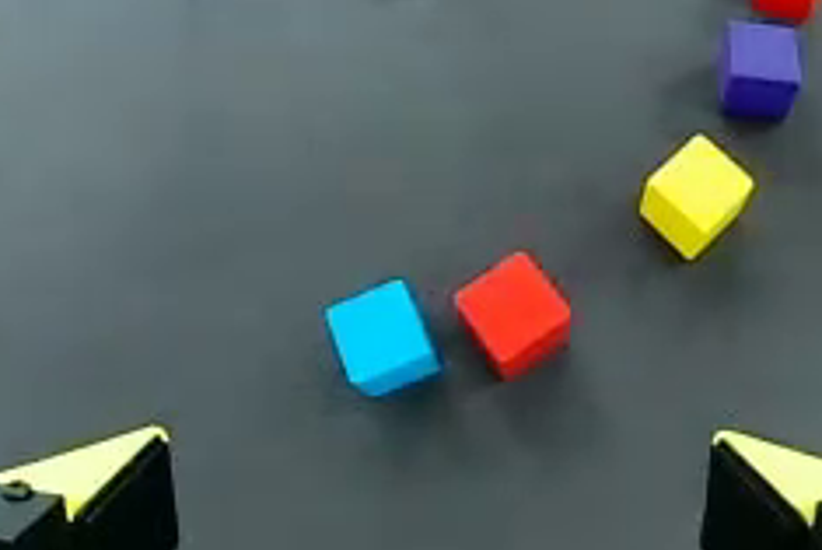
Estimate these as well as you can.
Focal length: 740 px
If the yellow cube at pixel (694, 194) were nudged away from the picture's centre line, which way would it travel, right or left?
right
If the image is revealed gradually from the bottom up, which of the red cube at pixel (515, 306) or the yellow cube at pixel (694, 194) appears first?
the red cube
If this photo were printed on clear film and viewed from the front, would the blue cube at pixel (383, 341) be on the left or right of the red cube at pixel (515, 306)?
left
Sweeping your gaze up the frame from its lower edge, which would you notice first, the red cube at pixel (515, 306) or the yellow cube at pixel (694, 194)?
the red cube
